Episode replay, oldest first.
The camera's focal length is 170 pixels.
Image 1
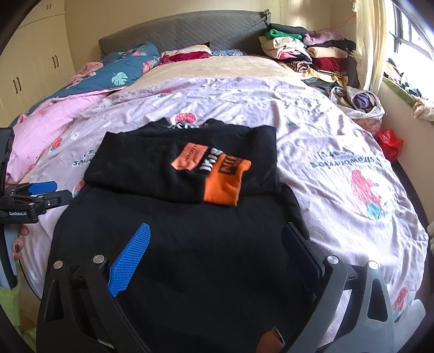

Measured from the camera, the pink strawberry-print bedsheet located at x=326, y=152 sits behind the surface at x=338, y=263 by 24.7cm.
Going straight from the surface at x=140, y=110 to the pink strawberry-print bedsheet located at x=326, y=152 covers 55.5cm.
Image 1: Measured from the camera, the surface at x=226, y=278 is 16.2cm away.
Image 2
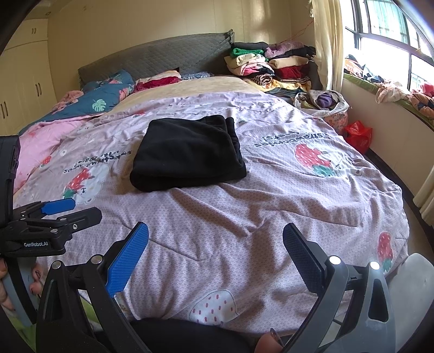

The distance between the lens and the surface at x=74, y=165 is 38.5cm.
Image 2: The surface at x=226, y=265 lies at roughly 18.0cm from the camera.
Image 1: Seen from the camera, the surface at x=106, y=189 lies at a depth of 25.8cm.
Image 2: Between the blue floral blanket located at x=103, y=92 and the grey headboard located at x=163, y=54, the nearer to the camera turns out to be the blue floral blanket.
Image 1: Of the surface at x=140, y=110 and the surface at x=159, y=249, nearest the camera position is the surface at x=159, y=249.
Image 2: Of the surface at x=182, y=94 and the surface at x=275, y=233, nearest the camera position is the surface at x=275, y=233.
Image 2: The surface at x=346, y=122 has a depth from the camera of 111.3cm.
